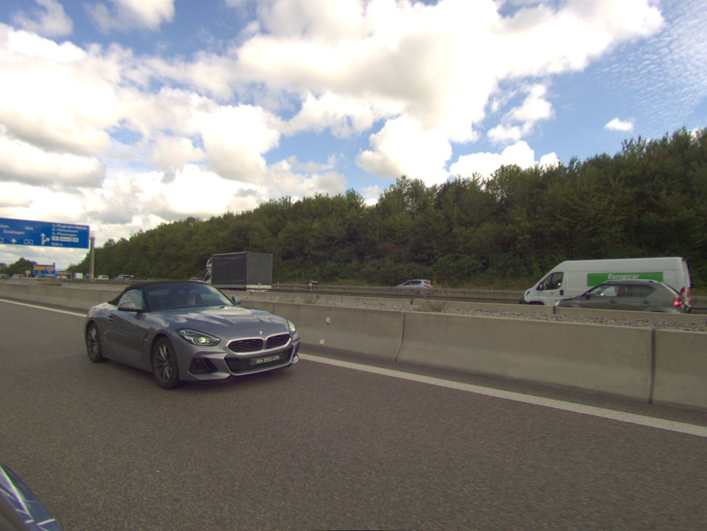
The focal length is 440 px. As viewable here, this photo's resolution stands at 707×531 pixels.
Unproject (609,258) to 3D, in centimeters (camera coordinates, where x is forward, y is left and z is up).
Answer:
(4395, -2578, 69)

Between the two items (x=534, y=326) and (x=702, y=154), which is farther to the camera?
(x=702, y=154)

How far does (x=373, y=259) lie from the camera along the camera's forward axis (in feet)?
220

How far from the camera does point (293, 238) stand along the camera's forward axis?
79711 millimetres

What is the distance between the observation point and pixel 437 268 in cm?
5770

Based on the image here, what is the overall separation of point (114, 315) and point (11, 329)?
811cm

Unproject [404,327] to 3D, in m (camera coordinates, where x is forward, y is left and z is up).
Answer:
(7.25, -0.84, -0.99)

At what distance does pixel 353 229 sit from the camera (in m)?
74.5

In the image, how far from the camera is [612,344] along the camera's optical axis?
520 cm

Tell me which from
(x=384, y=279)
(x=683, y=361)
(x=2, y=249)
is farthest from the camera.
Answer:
(x=2, y=249)

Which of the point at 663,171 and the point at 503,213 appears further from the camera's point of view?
the point at 503,213

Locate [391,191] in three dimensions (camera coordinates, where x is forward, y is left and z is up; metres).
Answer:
(78.80, -6.92, 12.83)

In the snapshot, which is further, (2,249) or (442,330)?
(2,249)

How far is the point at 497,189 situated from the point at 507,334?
6247cm

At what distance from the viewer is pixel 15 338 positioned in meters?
11.0

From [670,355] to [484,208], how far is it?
2257 inches

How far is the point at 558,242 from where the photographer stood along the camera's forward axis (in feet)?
176

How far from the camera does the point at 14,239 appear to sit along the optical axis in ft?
229

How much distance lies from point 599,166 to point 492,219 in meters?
16.5

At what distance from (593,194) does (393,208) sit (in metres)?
31.7

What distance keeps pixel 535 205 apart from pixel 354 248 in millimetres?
33582

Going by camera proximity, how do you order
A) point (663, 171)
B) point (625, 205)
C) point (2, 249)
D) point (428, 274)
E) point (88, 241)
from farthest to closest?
1. point (88, 241)
2. point (2, 249)
3. point (428, 274)
4. point (625, 205)
5. point (663, 171)

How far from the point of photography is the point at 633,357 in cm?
503
